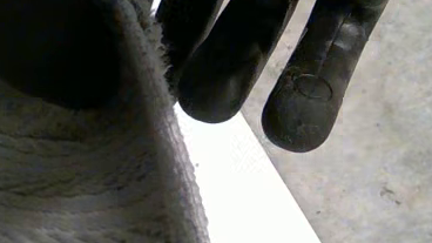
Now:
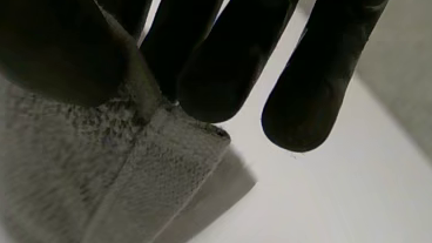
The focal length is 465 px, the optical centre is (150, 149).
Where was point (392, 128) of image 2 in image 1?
out of view
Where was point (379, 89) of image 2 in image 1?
[303, 196]
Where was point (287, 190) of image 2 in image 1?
out of view
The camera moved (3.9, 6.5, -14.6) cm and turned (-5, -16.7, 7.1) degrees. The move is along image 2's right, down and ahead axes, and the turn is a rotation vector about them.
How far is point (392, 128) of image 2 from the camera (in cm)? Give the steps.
Same point in image 1: out of view, so can't triangulate
Estimated depth ≈ 65.9 cm
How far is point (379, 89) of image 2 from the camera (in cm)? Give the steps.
Same point in image 1: (303, 196)
Lens distortion: small
Corrected for the turn = (303, 196) rotated by (5, 16.7, -7.1) degrees = (476, 128)
Shift in x = 476 − 379 = 97 px
Pixels from centre = 476 − 150 = 326 px
Depth = (focal length × move right − pixels from centre × move ahead) ÷ shift = (465 × 3.9 − 326 × (-14.6)) ÷ 97 = (1813.5 − (-4759.6)) ÷ 97 = 6573.1 ÷ 97 = 67.8 cm
